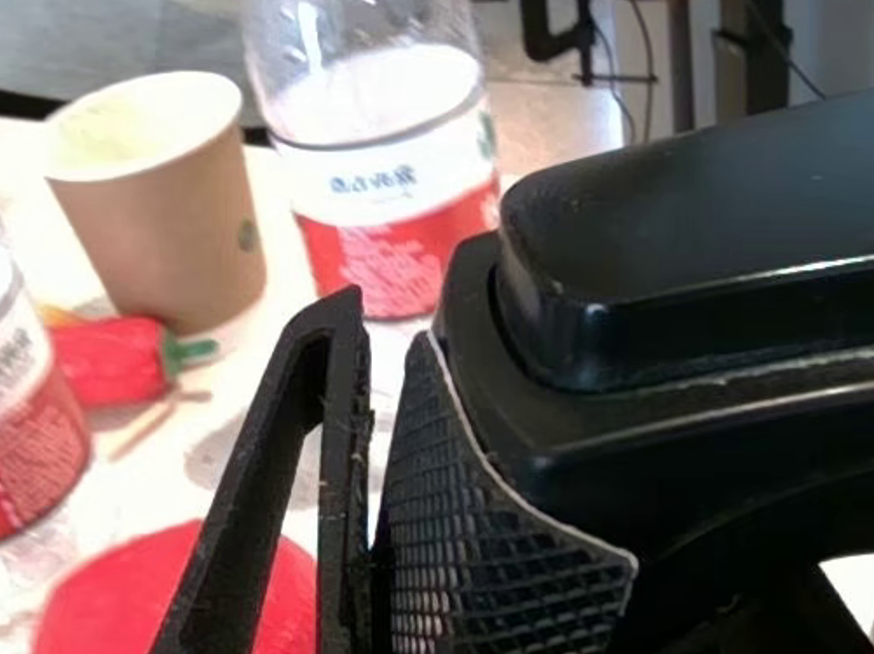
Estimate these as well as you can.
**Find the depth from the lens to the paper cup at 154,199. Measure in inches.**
15.8

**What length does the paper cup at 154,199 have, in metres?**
0.098

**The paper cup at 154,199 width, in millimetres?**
67

